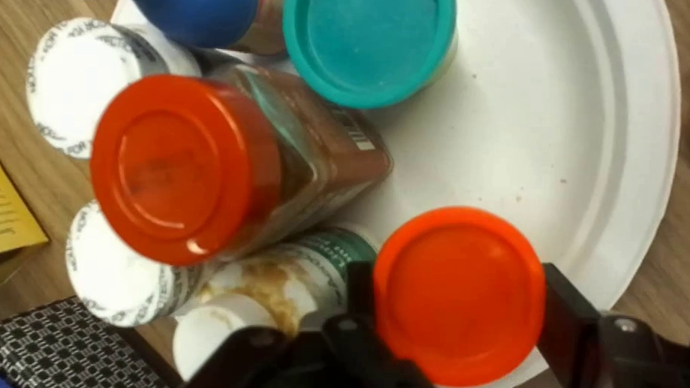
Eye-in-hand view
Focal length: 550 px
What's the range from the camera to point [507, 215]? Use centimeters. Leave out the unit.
20.5
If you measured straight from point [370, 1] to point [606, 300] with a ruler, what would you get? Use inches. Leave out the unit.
4.8
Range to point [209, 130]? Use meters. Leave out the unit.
0.119
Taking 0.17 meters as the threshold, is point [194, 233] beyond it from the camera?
No
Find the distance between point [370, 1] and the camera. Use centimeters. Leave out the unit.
16.1
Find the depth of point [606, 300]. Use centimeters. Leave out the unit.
18.1
